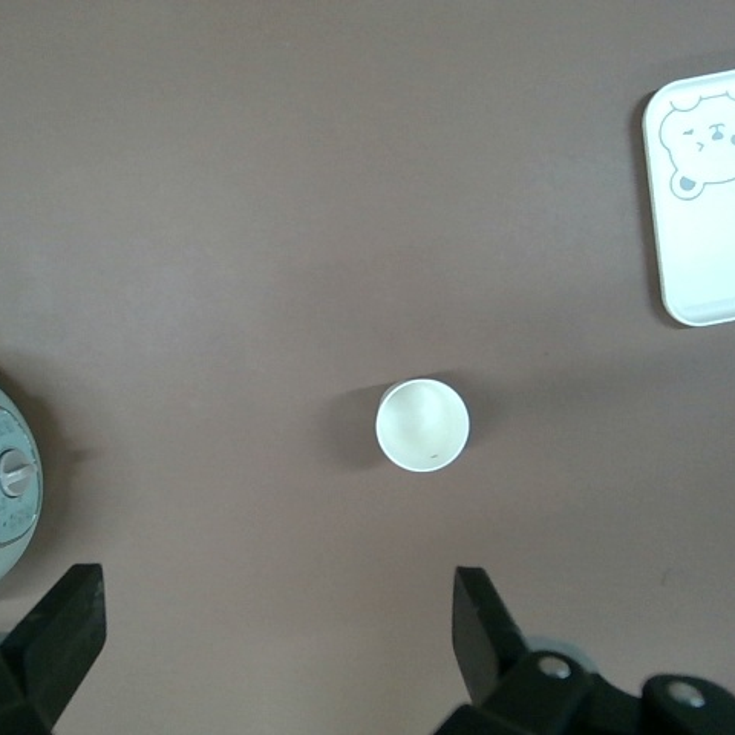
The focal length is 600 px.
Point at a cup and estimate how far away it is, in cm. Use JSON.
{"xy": [421, 420], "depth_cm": 49.4}
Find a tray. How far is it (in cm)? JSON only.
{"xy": [720, 130], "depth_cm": 53.5}
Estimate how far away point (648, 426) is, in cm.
56.9
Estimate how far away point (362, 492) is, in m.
0.581
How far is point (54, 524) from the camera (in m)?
0.590
